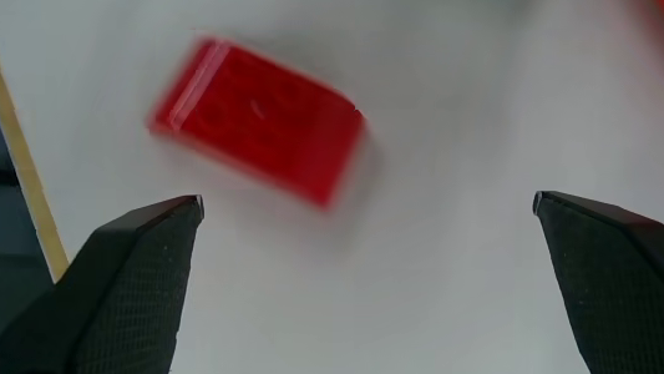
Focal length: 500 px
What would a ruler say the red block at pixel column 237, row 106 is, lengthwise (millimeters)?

I make the red block at pixel column 237, row 106 about 61 mm.

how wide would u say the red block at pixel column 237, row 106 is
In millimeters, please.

Around 33 mm, I'd say.

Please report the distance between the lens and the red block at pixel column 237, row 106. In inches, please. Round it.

6 in, roughly.

